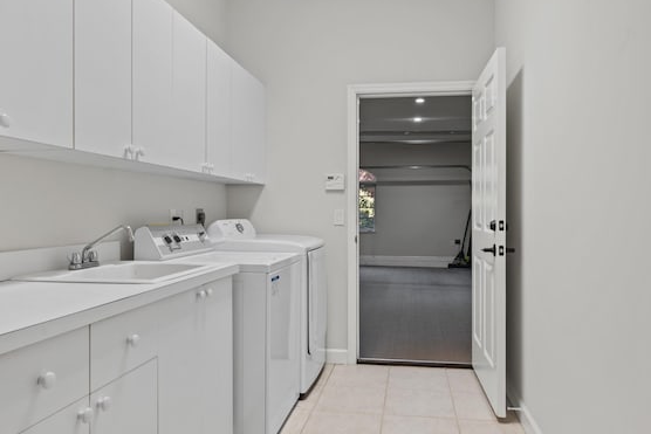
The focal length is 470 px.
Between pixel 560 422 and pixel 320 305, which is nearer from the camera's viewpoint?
pixel 560 422

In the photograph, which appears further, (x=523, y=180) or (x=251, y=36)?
(x=251, y=36)

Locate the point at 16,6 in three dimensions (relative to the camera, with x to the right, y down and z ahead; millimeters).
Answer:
(-890, -609, 1389)

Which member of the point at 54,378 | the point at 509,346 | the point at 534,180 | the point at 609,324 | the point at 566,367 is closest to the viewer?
the point at 54,378

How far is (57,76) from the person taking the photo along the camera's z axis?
155 centimetres

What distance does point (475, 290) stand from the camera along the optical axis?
3.38 metres

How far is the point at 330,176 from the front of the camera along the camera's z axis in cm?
367

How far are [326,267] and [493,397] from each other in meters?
1.53

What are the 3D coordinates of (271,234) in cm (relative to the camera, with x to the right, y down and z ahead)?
(-43, 14, 374)

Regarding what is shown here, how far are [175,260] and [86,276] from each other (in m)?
0.59

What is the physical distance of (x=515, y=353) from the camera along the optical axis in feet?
9.09

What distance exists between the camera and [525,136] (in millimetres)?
2535

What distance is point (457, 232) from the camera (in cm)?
1008

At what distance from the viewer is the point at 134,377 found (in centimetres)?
145

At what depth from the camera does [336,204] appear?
12.1 feet

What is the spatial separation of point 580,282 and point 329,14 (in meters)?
2.82

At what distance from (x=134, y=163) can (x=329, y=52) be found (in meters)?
2.11

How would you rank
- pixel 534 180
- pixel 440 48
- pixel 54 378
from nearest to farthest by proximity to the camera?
pixel 54 378 < pixel 534 180 < pixel 440 48

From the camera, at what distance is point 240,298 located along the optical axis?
7.56ft

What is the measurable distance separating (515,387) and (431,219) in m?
7.52

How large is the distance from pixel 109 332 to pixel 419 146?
9.21 m

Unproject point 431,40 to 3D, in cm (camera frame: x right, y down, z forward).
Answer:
(80, -134, 356)

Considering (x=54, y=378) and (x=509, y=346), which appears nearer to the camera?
(x=54, y=378)
